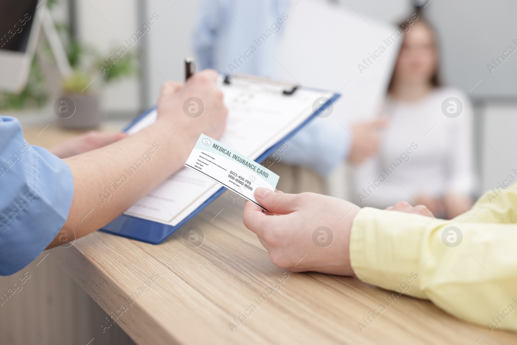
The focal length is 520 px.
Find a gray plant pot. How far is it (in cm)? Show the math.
Position in the image: (78, 111)
Endpoints: (54, 109), (100, 113)
Size in the image = √((100 − 54)² + (113 − 109)²) = 46 px
True size ≈ 10.6 cm
Depth = focal length × true size / size in the image = 520 × 10.6 / 46 = 119.8 cm
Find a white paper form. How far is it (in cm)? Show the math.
Position in the image: (240, 135)
Endpoints: (138, 217), (302, 88)
Size in the image = √((302 − 138)² + (217 − 88)²) = 209 px
True size ≈ 25.5 cm
Depth = focal length × true size / size in the image = 520 × 25.5 / 209 = 63.4 cm
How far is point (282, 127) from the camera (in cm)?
62.8
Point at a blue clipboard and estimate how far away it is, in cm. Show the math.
Position in the image: (166, 231)
Endpoints: (108, 232), (337, 96)
Size in the image = √((337 − 108)² + (232 − 96)²) = 266 px
True size ≈ 28.6 cm
Depth = focal length × true size / size in the image = 520 × 28.6 / 266 = 55.9 cm
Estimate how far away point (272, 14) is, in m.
0.988
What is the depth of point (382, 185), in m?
1.772
